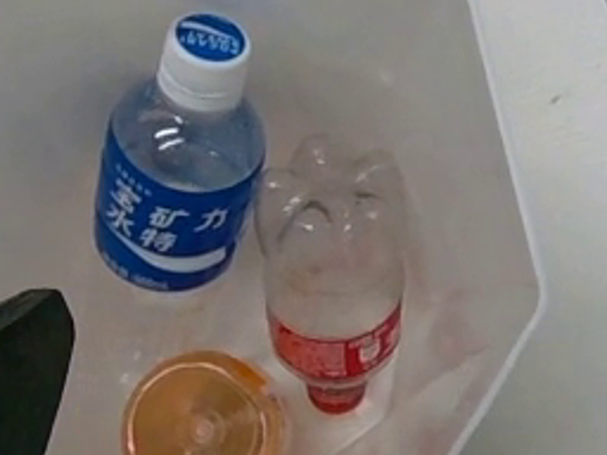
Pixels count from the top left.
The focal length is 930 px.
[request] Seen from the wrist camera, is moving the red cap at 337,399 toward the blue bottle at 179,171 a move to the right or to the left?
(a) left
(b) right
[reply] a
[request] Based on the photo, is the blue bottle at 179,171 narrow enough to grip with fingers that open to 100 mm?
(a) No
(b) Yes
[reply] b
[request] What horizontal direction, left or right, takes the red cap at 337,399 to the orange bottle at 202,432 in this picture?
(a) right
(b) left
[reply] b
